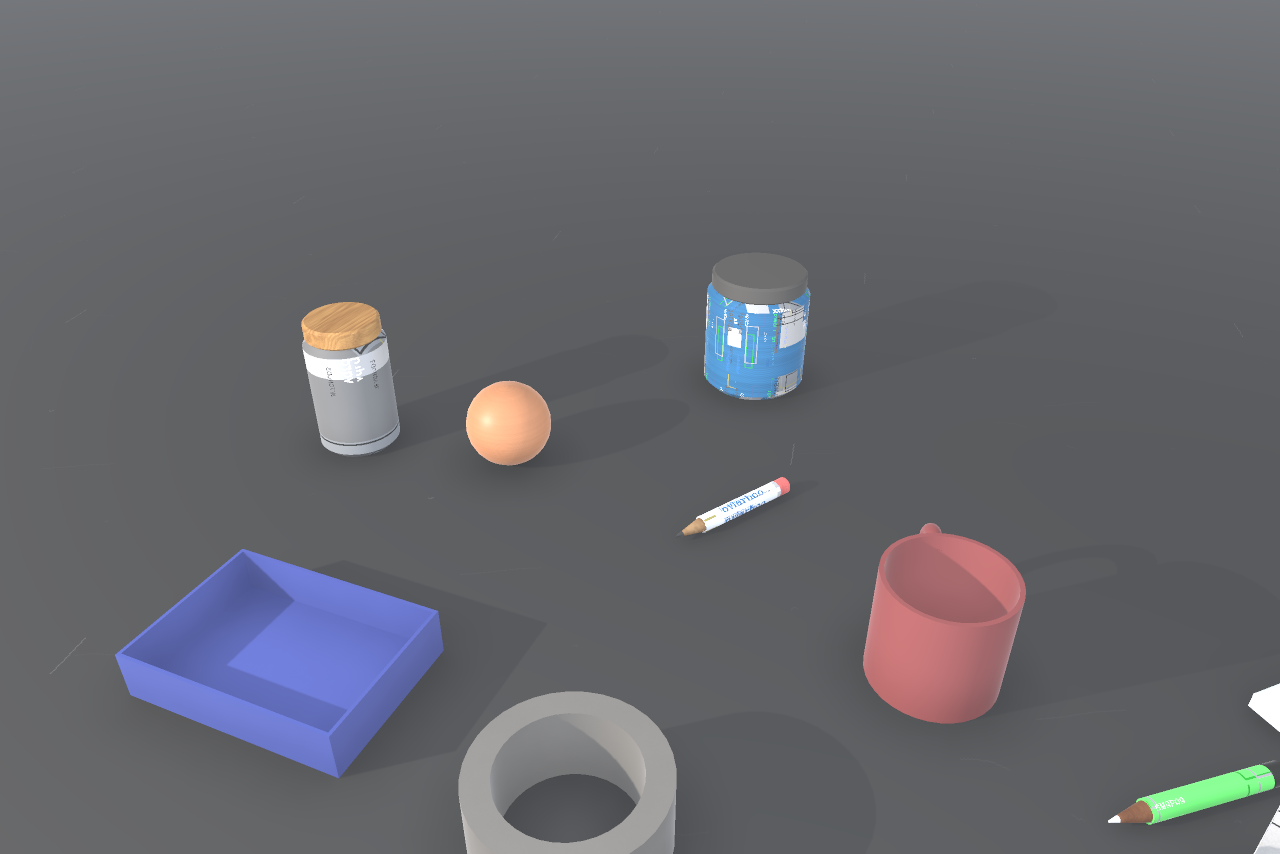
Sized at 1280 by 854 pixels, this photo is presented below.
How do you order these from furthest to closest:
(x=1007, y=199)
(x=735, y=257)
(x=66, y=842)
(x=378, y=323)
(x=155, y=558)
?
(x=1007, y=199), (x=735, y=257), (x=378, y=323), (x=155, y=558), (x=66, y=842)

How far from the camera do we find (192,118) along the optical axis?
5.433ft

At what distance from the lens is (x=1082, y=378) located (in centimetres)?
91.3

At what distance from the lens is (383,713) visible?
56.7 centimetres

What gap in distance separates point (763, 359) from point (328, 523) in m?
0.379

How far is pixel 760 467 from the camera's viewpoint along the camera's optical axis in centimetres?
79.0

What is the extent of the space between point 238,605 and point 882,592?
0.411m

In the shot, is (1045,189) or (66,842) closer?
(66,842)

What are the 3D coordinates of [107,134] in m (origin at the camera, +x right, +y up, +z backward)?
(-0.848, 0.466, -1.576)

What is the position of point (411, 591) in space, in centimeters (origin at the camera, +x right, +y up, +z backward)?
(-15.4, -11.1, -66.5)

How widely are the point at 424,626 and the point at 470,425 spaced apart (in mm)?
211

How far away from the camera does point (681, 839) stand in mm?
506

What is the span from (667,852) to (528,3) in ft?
8.282

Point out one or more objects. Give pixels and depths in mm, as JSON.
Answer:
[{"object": "marker", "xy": [1202, 794], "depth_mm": 515}]

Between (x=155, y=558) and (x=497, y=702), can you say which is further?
(x=155, y=558)

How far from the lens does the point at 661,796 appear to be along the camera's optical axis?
0.472 m

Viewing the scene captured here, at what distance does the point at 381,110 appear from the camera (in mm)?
1701

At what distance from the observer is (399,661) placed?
57.1 cm
